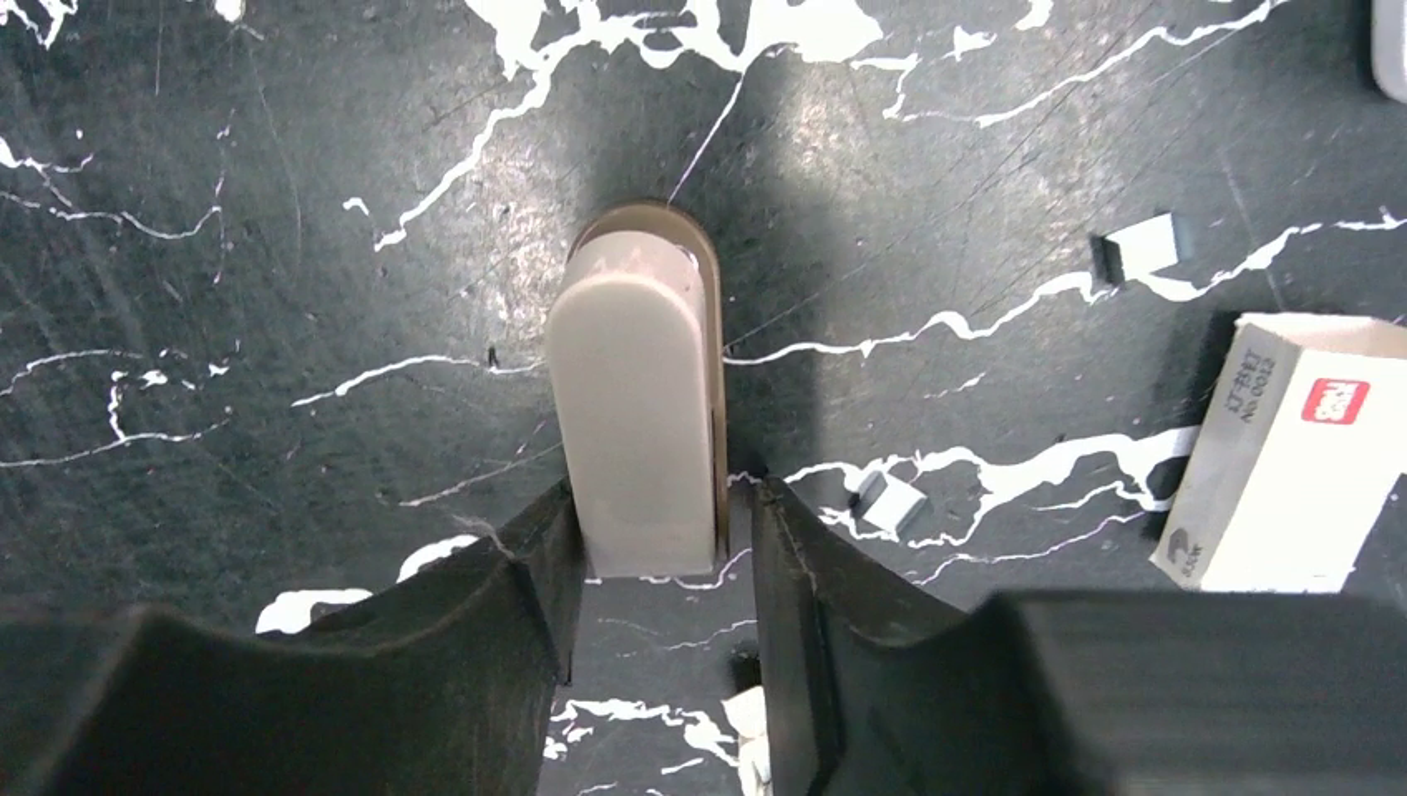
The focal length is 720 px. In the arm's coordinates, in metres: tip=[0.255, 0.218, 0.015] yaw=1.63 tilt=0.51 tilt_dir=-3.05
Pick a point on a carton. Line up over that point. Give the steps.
Carton: at (1285, 446)
Where the gripper would land: (666, 490)
Offset right in the image ≈ 0.109 m
Offset up in the image ≈ 0.019 m
Image right, in the arm's axes = (cos(yaw), sin(yaw)) = (cos(1.63), sin(1.63)) = (-0.059, 0.998)
Image up, in the arm's axes = (-sin(yaw), cos(yaw)) = (-0.998, -0.059)
Move = offset right × image right + offset up × image up = 0.109 × (-0.059, 0.998) + 0.019 × (-0.998, -0.059) = (-0.025, 0.108) m
Goal = tip + move = (0.255, 0.218) + (-0.025, 0.108) = (0.230, 0.326) m
Distance to move = √((-0.025)² + 0.108²) = 0.111 m
Lined up before the move (within 0.02 m)? 0.111 ≥ 0.02, so no
